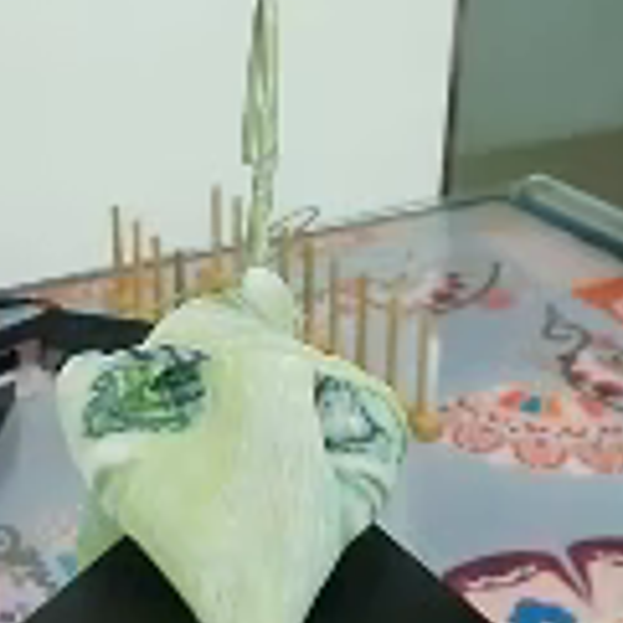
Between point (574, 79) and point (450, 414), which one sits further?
point (574, 79)

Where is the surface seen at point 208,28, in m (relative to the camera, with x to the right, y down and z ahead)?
(-0.110, -0.301, 1.259)

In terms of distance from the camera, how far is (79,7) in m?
1.171

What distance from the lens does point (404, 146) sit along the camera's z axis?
148.8cm

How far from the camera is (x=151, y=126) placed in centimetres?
126.5

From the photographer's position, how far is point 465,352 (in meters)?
1.030

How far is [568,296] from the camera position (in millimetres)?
1139

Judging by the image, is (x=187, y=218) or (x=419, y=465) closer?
(x=419, y=465)

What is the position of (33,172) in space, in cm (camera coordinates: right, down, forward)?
(-28.6, -14.3, 120.8)

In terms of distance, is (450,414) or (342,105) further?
(342,105)

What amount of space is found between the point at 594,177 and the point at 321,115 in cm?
86.7

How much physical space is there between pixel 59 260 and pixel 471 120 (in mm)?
874

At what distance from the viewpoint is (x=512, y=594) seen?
2.414 ft

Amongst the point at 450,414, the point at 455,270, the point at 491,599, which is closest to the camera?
the point at 491,599

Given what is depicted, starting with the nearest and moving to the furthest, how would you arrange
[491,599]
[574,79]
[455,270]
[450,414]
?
1. [491,599]
2. [450,414]
3. [455,270]
4. [574,79]

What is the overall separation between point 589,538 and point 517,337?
0.975 ft

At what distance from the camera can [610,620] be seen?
714 mm

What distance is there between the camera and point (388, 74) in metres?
1.430

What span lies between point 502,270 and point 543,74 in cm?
85.3

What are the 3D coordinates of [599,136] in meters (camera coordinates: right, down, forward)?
(0.495, -0.301, 2.074)

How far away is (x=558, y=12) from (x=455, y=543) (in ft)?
4.334

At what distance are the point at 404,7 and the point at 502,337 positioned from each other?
0.517 metres

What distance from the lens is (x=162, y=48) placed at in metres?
1.238
